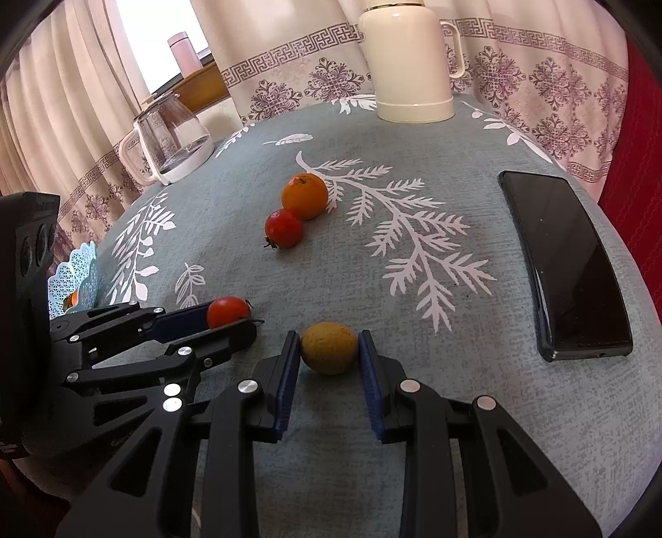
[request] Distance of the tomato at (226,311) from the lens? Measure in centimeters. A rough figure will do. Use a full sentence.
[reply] Measured from the camera, the tomato at (226,311) is 14 centimetres away.
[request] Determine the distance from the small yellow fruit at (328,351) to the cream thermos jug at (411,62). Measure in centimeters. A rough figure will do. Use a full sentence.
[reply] Measured point to point, the small yellow fruit at (328,351) and the cream thermos jug at (411,62) are 35 centimetres apart.
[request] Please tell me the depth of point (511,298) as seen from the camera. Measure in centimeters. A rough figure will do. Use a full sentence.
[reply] The distance between the camera and point (511,298) comes out to 11 centimetres.
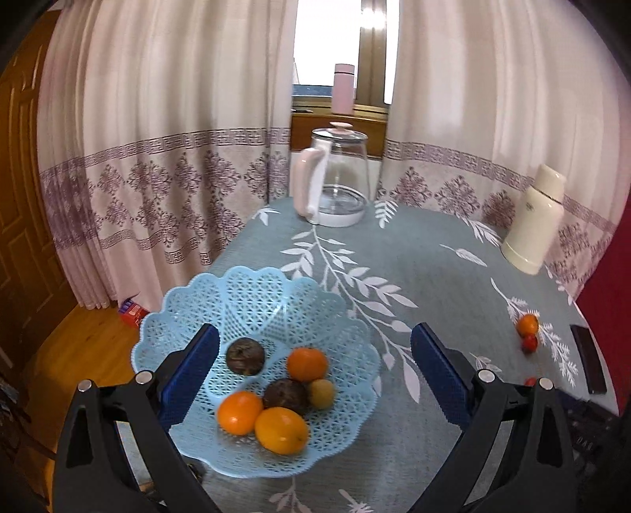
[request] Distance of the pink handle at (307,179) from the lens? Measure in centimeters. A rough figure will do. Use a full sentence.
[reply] Measured from the camera, the pink handle at (307,179) is 41 centimetres away.
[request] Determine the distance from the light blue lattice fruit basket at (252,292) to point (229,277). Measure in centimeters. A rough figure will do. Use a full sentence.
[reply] Measured point to point, the light blue lattice fruit basket at (252,292) and point (229,277) are 3 centimetres apart.
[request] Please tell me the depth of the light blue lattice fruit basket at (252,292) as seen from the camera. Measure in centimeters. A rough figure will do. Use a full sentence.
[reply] The distance between the camera and the light blue lattice fruit basket at (252,292) comes out to 27 centimetres.
